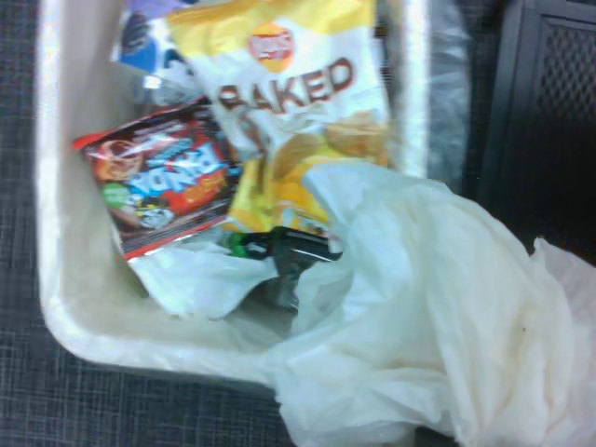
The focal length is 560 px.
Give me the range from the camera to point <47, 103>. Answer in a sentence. Point <47, 103> has a depth from the camera of 35.1 centimeters.
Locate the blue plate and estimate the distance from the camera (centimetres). This photo doesn't show any blue plate.
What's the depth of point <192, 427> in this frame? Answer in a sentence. The distance between the lens and point <192, 427> is 42.8 centimeters.
